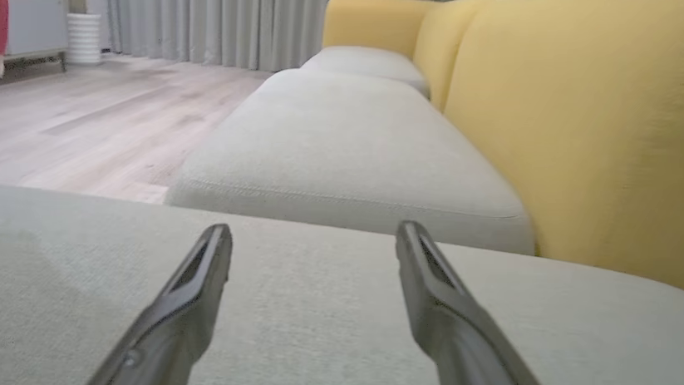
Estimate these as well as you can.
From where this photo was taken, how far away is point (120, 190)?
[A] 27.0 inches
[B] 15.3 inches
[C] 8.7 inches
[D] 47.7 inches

[D] 47.7 inches

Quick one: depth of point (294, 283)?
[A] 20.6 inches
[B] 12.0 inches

[B] 12.0 inches

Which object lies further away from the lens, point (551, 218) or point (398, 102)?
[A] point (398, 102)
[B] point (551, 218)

[A] point (398, 102)

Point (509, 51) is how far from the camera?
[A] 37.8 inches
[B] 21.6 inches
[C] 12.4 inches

[A] 37.8 inches

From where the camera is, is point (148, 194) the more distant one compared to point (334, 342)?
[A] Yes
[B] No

[A] Yes

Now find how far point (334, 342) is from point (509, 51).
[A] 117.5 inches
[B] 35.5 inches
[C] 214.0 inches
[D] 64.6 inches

[B] 35.5 inches

